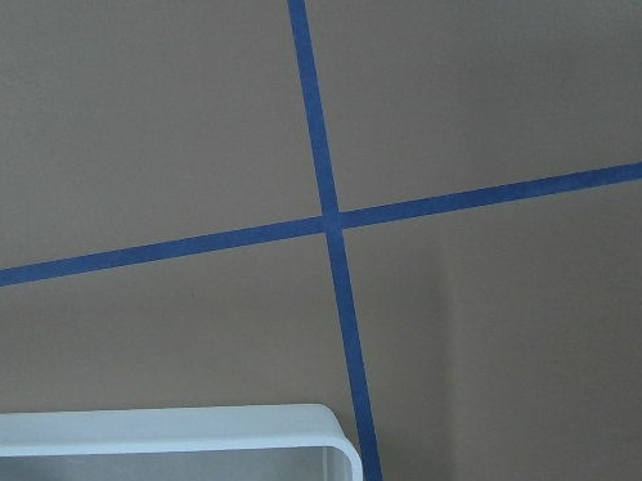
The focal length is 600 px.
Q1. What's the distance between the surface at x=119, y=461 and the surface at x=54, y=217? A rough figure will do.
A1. 149mm

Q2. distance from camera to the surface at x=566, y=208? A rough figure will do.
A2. 350mm

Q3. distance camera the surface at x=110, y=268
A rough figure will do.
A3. 351mm

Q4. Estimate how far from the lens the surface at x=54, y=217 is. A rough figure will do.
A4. 352mm

